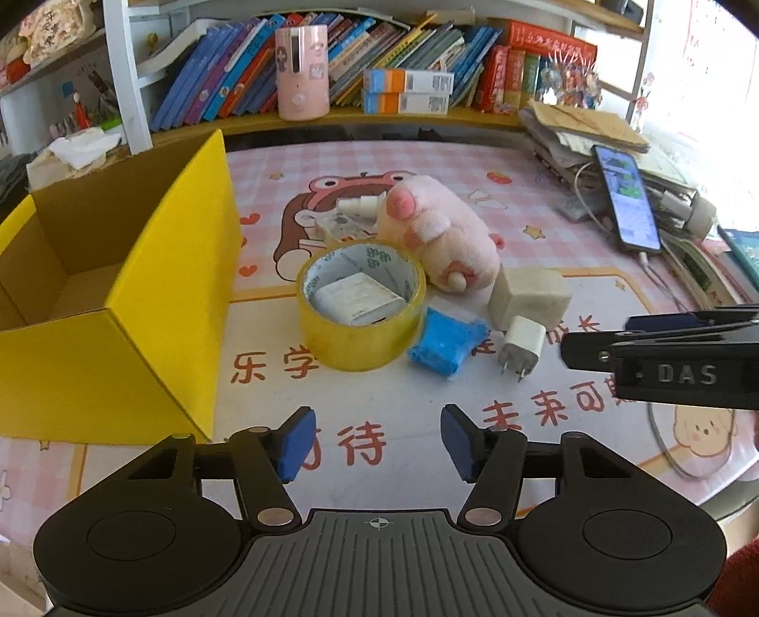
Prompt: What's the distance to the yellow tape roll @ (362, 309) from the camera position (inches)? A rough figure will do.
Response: around 9 in

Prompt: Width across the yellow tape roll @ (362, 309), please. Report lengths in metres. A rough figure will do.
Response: around 0.08 m

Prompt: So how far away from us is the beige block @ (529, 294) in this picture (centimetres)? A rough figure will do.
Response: around 23 cm

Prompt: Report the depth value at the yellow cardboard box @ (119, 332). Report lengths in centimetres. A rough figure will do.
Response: around 11 cm

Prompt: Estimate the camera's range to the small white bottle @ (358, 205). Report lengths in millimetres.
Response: around 329 mm

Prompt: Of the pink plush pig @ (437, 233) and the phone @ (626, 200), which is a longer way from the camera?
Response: the phone

